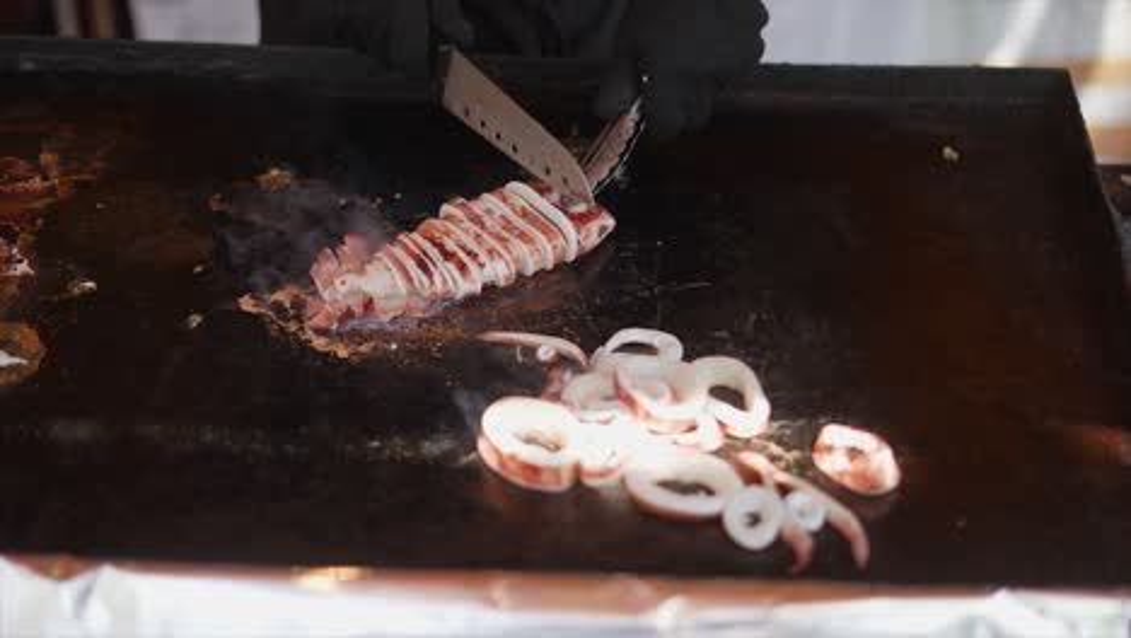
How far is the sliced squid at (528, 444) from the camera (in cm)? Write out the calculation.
Opposite edges: (476, 444), (578, 444)
Physical size ≈ 5.1 cm
Size in the image = 578 − 476 = 102 px
Focal length ≈ 2500 px
Distance from the camera = focal length × physical size ÷ size in the image = 2500 × 5.1 ÷ 102 = 125.0 cm
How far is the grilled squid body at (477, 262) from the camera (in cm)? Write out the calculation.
Opposite edges: (304, 315), (608, 210)
Physical size ≈ 17.4 cm
Size in the image = √((608 − 304)² + (315 − 210)²) = 322 px
Distance from the camera = focal length × physical size ÷ size in the image = 2500 × 17.4 ÷ 322 = 135.1 cm
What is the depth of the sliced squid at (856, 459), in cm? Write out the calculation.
Opposite edges: (813, 442), (901, 480)
Physical size ≈ 4.7 cm
Size in the image = √((901 − 813)² + (480 − 442)²) = 96 px
Distance from the camera = focal length × physical size ÷ size in the image = 2500 × 4.7 ÷ 96 = 122.4 cm
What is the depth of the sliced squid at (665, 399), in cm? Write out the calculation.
Opposite edges: (619, 398), (703, 398)
Physical size ≈ 4.2 cm
Size in the image = 703 − 619 = 84 px
Distance from the camera = focal length × physical size ÷ size in the image = 2500 × 4.2 ÷ 84 = 125.0 cm
